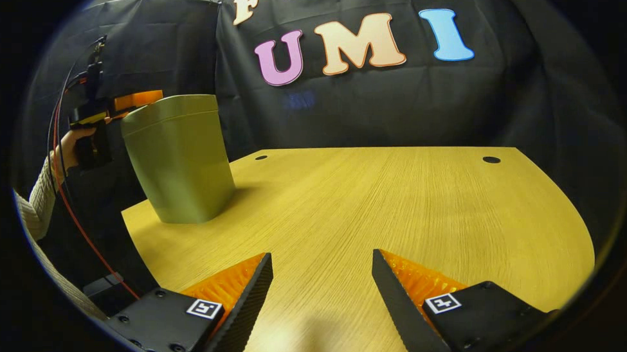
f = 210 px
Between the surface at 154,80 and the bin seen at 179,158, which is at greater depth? The surface at 154,80.
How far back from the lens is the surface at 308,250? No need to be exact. 29 centimetres.
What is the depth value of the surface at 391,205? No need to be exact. 36 centimetres.
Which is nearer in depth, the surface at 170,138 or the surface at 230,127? The surface at 170,138.
